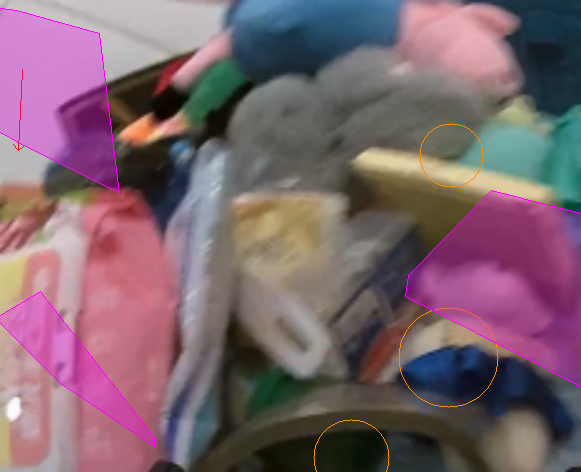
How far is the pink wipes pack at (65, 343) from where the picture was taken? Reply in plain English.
Around 13 centimeters.
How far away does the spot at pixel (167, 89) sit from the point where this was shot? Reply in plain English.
About 25 centimeters.
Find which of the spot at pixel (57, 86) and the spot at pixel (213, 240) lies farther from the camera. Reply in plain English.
The spot at pixel (57, 86), I'd say.
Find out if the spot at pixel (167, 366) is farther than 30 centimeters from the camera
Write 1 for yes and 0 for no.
0
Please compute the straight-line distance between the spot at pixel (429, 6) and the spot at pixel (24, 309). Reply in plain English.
Approximately 26 centimeters.
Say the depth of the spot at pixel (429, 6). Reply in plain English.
Looks like 24 centimeters.
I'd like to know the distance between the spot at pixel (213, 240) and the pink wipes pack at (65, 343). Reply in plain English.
It's about 6 centimeters.
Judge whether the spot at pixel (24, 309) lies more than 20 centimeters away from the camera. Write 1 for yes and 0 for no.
0
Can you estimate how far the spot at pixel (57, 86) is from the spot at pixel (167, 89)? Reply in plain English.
Looks like 56 centimeters.
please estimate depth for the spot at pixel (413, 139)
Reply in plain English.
Roughly 22 centimeters from the viewpoint.
